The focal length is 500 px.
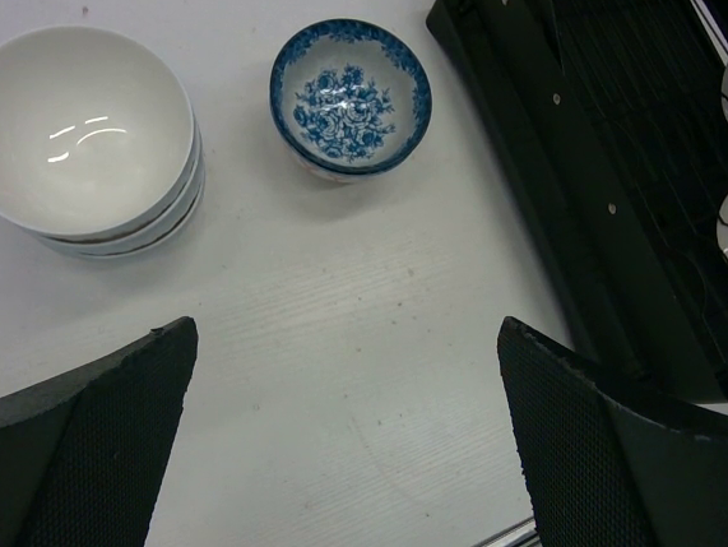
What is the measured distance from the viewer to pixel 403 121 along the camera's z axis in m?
0.384

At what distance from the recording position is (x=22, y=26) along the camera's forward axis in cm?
38.1

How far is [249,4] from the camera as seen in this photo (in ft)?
1.428

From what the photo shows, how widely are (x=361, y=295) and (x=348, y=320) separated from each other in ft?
0.075

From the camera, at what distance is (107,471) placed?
99 millimetres

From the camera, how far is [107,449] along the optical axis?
3.88 inches

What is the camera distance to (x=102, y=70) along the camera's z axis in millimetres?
267

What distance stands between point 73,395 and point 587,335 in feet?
1.273

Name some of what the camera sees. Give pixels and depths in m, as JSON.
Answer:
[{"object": "blue bowl", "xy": [351, 96], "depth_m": 0.397}]

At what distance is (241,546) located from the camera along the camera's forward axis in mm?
329

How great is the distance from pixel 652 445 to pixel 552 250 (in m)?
0.352

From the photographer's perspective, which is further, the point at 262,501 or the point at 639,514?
the point at 262,501

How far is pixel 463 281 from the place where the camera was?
419 millimetres

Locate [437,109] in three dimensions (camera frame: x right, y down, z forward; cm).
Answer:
(6.9, -15.2, 45.7)

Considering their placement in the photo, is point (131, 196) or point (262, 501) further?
point (262, 501)

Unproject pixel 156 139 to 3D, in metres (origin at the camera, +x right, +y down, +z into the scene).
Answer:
(-0.113, -0.073, 0.269)

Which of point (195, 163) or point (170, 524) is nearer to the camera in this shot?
point (195, 163)

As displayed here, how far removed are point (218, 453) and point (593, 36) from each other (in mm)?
514
